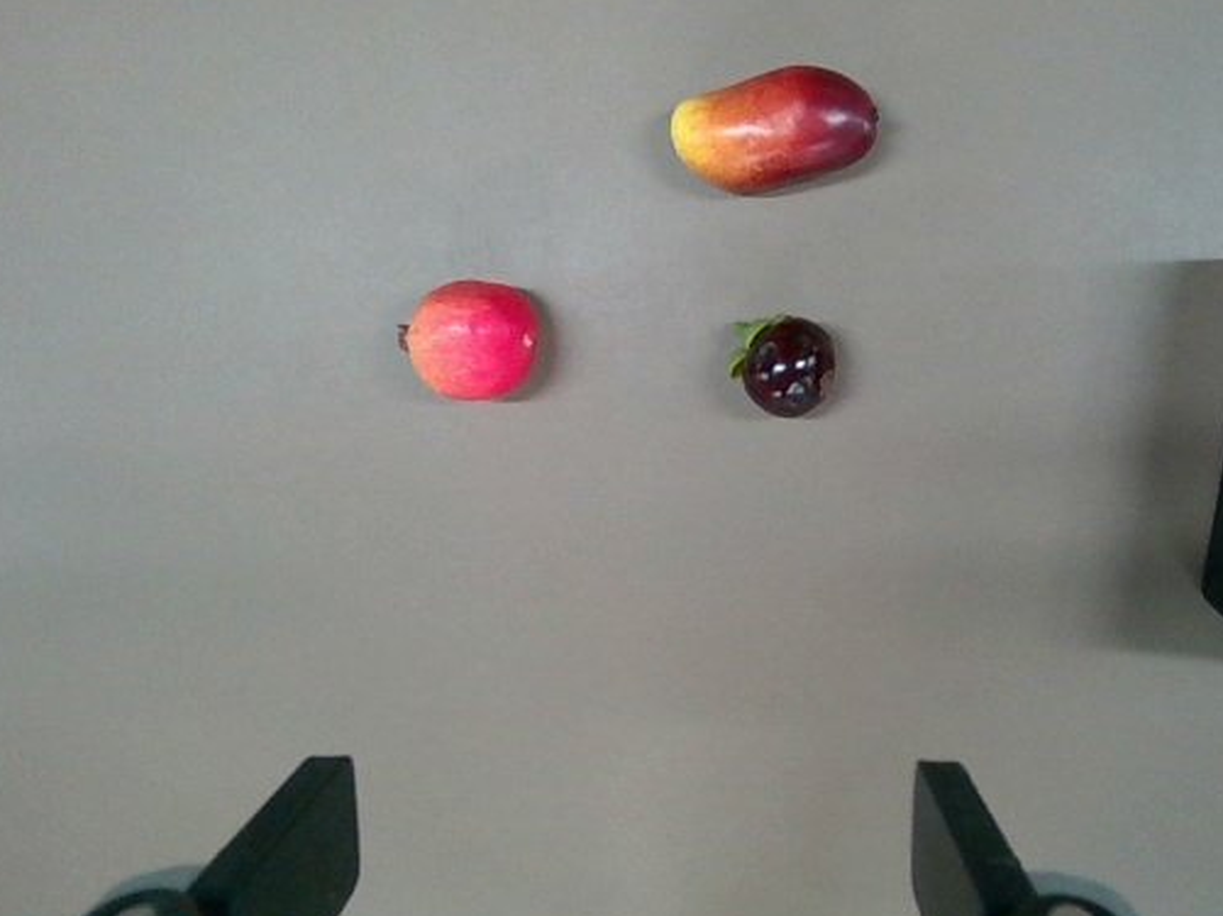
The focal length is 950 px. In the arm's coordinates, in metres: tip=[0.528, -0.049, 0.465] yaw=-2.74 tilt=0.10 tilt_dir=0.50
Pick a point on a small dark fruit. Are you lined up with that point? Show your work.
Small dark fruit: pixel (787, 362)
Going straight down, the gripper lands at: (749, 476)
Offset right in the picture: about 0.027 m
Offset up in the picture: about 0.076 m
Picture right, in the arm's axes = (cos(yaw), sin(yaw)) = (cos(-2.74), sin(-2.74)) = (-0.920, -0.391)
Picture up, in the arm's axes = (-sin(yaw), cos(yaw)) = (0.391, -0.920)
Move = offset right * picture right + offset up * picture up = 0.027 * (-0.920, -0.391) + 0.076 * (0.391, -0.920) = (0.005, -0.080) m
New position = tip + move = (0.528, -0.049) + (0.005, -0.080) = (0.533, -0.129) m
Distance to move = sqrt(0.005^2 + (-0.080)^2) = 0.080 m
Lined up (within 0.02 m)? 0.080 >= 0.02, so no
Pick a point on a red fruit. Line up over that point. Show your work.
Red fruit: pixel (472, 338)
Going straight down, the gripper lands at: (749, 476)
Offset right in the picture: about -0.161 m
Offset up in the picture: about 0.094 m
Picture right, in the arm's axes = (cos(yaw), sin(yaw)) = (cos(-2.74), sin(-2.74)) = (-0.920, -0.391)
Picture up, in the arm's axes = (-sin(yaw), cos(yaw)) = (0.391, -0.920)
Move = offset right * picture right + offset up * picture up = -0.161 * (-0.920, -0.391) + 0.094 * (0.391, -0.920) = (0.185, -0.024) m
New position = tip + move = (0.528, -0.049) + (0.185, -0.024) = (0.713, -0.073) m
Distance to move = sqrt(0.185^2 + (-0.024)^2) = 0.187 m
Already lined up (within 0.02 m)? 0.187 >= 0.02, so no
